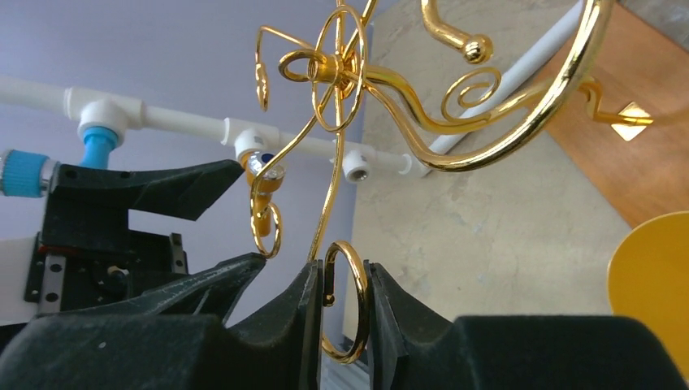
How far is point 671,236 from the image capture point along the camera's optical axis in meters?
0.197

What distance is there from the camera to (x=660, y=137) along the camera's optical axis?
12.41 inches

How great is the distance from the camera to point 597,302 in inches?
13.86

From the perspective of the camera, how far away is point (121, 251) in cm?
24.2

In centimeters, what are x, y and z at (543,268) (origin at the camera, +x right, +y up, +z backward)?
(22.1, -7.9, -40.3)

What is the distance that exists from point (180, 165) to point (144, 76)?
0.514ft

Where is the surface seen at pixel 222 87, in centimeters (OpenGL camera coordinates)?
(-23.7, 20.7, -64.7)

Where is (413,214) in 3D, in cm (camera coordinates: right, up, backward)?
(10.7, -2.6, -60.0)

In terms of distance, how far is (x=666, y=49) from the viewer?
1.074ft

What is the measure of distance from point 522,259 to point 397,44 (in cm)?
48.6

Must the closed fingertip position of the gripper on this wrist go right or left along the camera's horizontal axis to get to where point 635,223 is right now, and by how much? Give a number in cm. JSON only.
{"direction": "right", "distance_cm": 26.0}

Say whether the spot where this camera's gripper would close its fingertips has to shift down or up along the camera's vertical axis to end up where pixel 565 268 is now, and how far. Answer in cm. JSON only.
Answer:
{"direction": "down", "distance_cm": 4.9}

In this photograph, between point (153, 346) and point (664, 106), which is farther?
point (664, 106)

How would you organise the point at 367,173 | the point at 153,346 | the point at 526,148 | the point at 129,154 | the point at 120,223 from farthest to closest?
the point at 129,154, the point at 367,173, the point at 526,148, the point at 120,223, the point at 153,346

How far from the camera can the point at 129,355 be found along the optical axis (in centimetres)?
3.1

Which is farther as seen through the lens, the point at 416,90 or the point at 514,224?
the point at 416,90

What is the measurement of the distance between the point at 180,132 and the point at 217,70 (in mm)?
298

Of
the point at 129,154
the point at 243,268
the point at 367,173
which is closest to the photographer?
the point at 243,268

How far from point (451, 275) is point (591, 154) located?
0.241 m

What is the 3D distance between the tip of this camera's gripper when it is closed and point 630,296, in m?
0.183

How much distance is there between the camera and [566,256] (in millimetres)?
382

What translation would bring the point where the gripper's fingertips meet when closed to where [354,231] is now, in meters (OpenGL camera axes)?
(0.009, -0.041, -0.606)

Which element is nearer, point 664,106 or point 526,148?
point 664,106

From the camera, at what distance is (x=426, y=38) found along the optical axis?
627 millimetres

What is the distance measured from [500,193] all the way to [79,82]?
2.126 feet

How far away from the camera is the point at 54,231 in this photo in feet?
0.731
